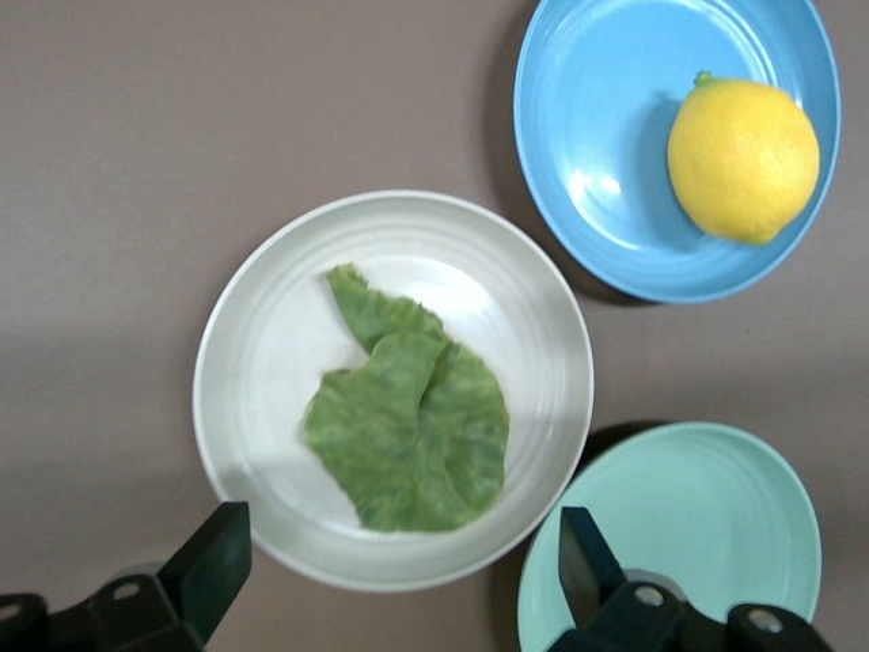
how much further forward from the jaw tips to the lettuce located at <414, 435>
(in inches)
Around 4 inches to go.
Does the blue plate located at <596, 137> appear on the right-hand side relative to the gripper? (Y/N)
Y.
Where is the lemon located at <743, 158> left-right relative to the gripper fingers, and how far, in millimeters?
157 millimeters right, approximately.
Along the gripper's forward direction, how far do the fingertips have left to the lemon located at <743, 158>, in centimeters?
Estimated 10 centimeters.
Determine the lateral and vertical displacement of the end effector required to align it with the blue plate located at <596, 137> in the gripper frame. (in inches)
The sideways and vertical offset from the gripper's axis to the blue plate located at <596, 137> is 4 inches right and 6 inches up.
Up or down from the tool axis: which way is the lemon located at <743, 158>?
To aim directly at the lemon located at <743, 158>, the end effector must shift, in its own frame, up.
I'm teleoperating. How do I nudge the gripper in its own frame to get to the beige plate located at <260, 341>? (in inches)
The gripper should go 3 inches left, 2 inches up and 3 inches forward.
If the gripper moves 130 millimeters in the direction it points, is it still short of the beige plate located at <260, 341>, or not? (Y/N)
N.
